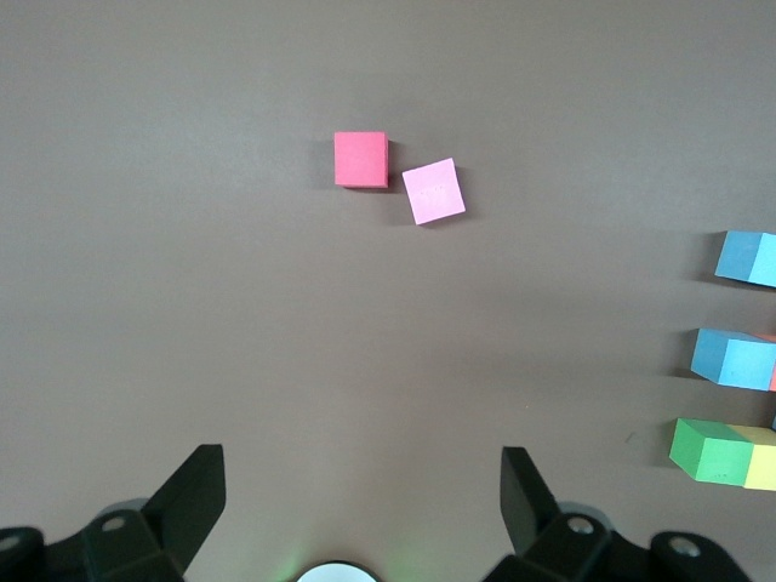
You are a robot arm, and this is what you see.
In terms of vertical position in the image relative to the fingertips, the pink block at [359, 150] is further up.
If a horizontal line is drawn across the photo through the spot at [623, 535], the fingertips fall above it.
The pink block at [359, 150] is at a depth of 54 cm.
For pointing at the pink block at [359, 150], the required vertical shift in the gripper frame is up.
